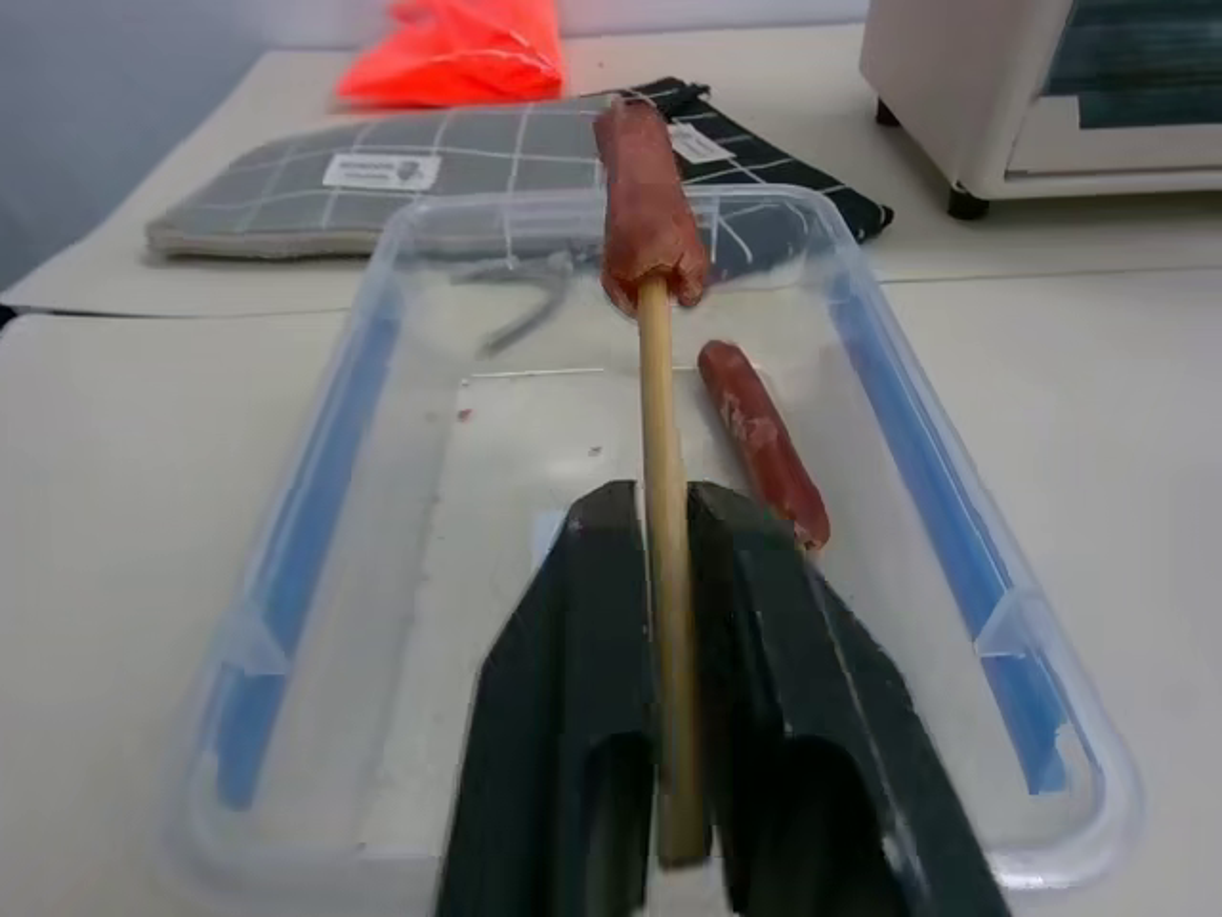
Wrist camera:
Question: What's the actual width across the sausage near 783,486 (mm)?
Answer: 15 millimeters, roughly.

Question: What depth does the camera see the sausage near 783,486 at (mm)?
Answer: I'd say 202 millimeters.

